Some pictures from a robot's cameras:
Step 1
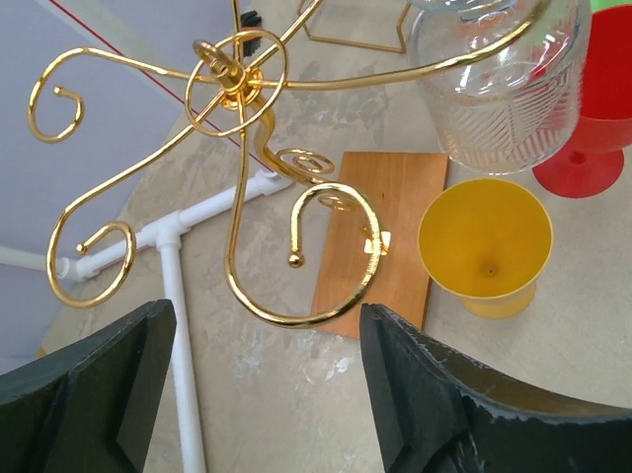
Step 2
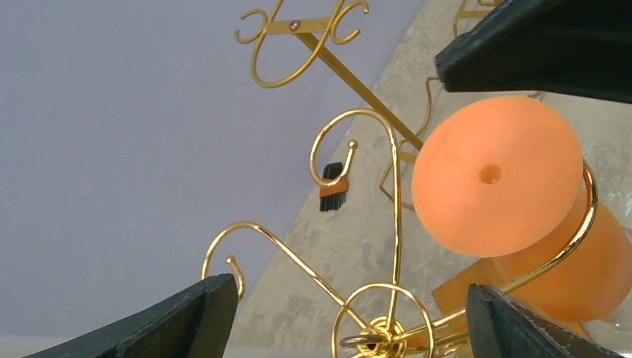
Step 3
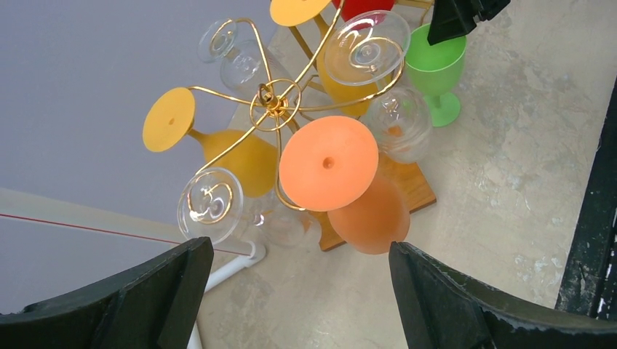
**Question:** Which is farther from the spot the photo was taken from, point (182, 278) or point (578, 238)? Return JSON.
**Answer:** {"result": "point (578, 238)"}

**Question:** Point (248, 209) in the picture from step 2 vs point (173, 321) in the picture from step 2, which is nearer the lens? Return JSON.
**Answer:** {"result": "point (173, 321) in the picture from step 2"}

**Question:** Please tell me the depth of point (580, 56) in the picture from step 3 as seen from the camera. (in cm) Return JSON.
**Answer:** {"result_cm": 49.5}

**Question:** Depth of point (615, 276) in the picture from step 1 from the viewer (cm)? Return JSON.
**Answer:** {"result_cm": 39.1}

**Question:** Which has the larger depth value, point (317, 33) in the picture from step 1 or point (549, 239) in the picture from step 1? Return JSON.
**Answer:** {"result": "point (317, 33) in the picture from step 1"}

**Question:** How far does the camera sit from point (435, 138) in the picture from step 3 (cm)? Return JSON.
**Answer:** {"result_cm": 54.7}

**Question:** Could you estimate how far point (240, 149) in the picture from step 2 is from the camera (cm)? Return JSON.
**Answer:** {"result_cm": 64.5}

